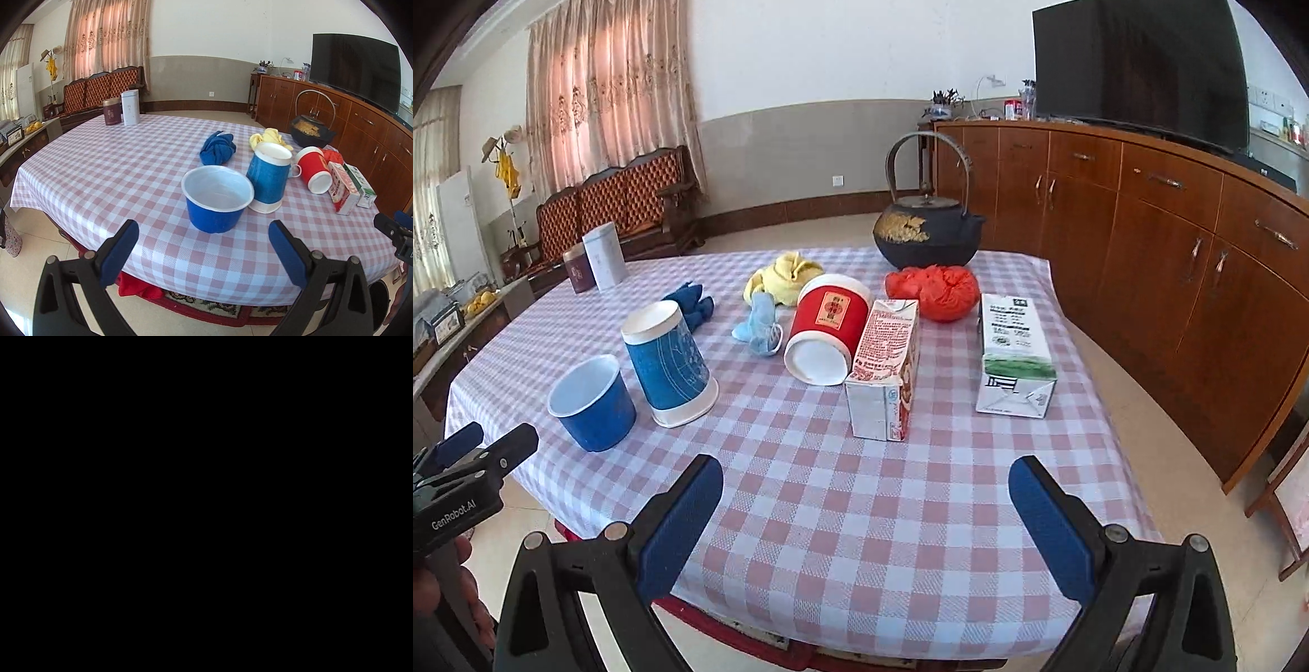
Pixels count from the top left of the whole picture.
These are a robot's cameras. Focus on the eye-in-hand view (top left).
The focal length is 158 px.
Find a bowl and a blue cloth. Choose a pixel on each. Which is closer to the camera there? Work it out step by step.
Bowl: pixel (218, 198), depth ~ 21.4 cm
Blue cloth: pixel (218, 151), depth ~ 28.8 cm
Compare the depths: 21.4 < 28.8
Answer: bowl
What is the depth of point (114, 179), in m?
0.260
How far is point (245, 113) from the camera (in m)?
2.672
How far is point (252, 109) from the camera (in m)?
2.369
